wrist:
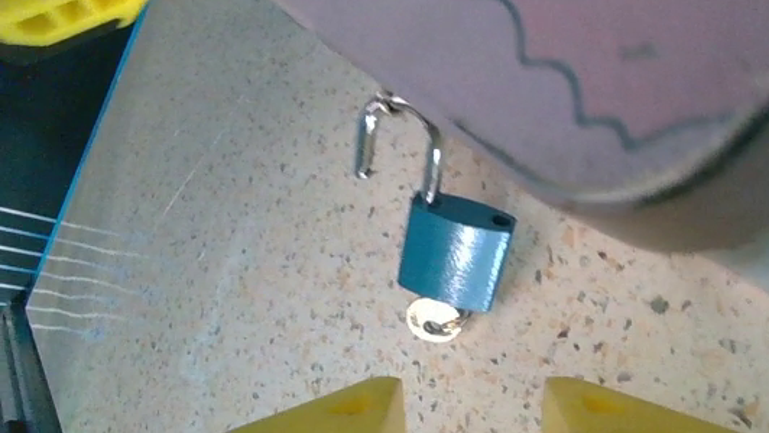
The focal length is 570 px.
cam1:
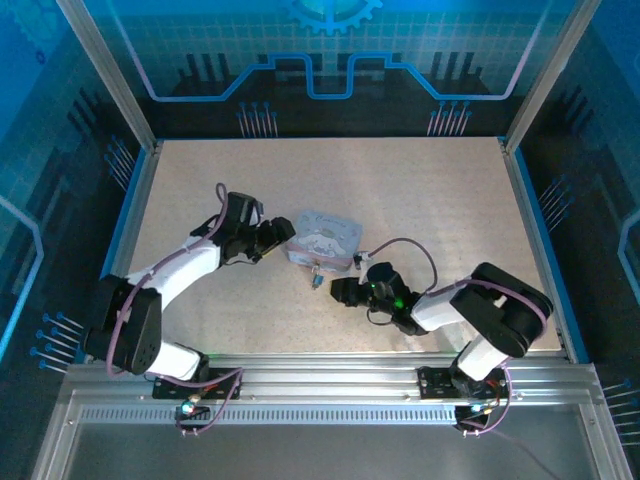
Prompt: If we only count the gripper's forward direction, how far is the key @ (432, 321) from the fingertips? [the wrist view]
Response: 5.4 cm

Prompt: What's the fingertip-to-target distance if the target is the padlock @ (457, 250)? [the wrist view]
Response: 4.2 cm

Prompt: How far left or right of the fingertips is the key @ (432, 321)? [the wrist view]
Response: 1.0 cm to the left

